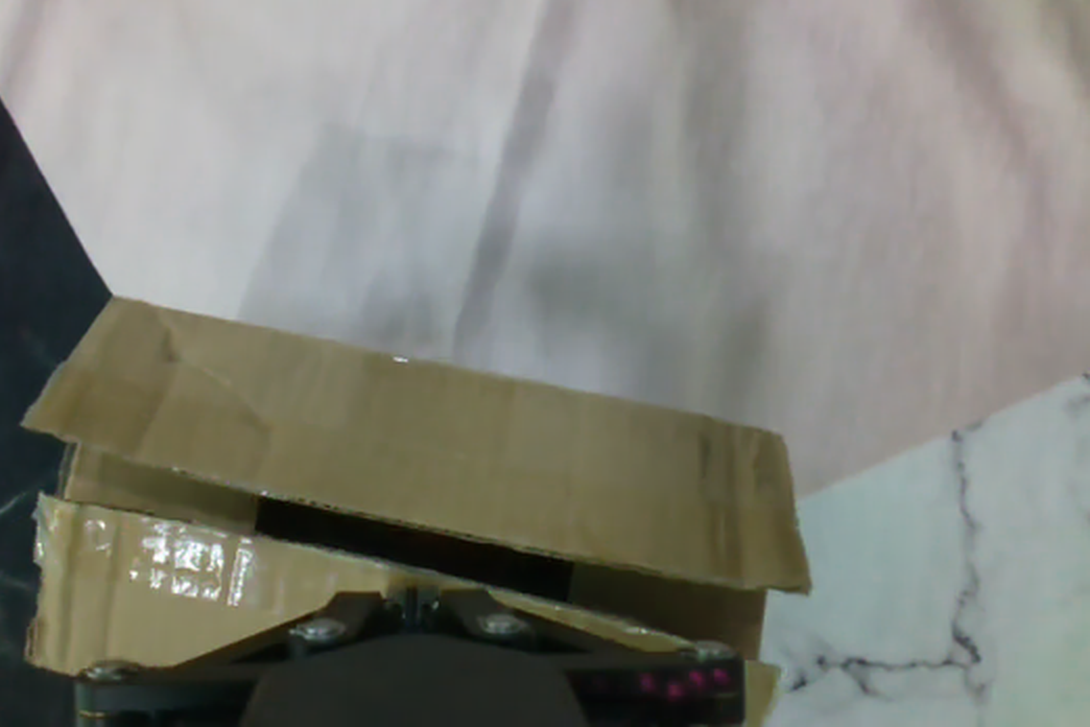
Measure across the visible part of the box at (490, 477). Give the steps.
Actual size ≈ 20.9 cm
Opposite edges: (64, 486), (789, 472)
Size in pixels = sqrt((789 - 64)^2 + (486 - 472)^2) = 725 px
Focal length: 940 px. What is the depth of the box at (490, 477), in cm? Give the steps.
Distance from the camera = focal length * actual size / size in pixels = 940 * 20.9 / 725 = 27.1 cm
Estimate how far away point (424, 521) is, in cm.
24.6
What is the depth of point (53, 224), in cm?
42.5
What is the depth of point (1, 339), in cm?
42.5
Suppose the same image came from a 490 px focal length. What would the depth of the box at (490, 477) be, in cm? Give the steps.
Distance from the camera = focal length * actual size / size in pixels = 490 * 20.9 / 725 = 14.1 cm
